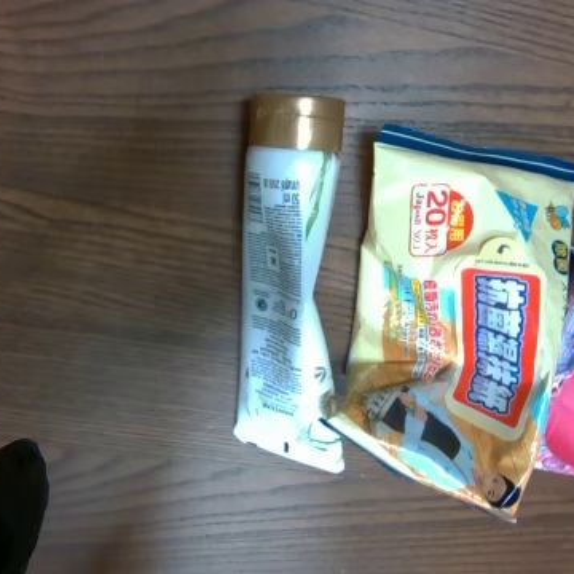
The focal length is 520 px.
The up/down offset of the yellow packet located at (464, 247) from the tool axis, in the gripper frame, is 3.0 centimetres down.
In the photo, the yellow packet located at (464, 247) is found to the right of the gripper.
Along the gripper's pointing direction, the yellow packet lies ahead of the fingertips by 18.8 centimetres.
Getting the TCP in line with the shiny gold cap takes 0.6 centimetres left and 3.6 centimetres up.
